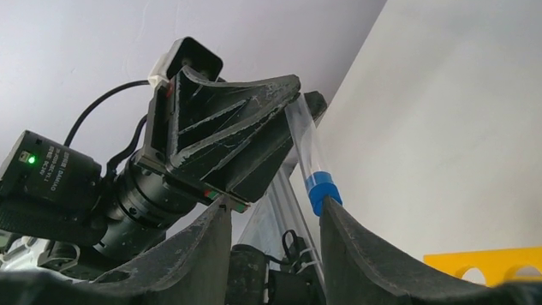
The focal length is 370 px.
### Which way, and how far, should the hand shift sideways to be centered on the blue-capped tube, in cm?
right by 1.8 centimeters

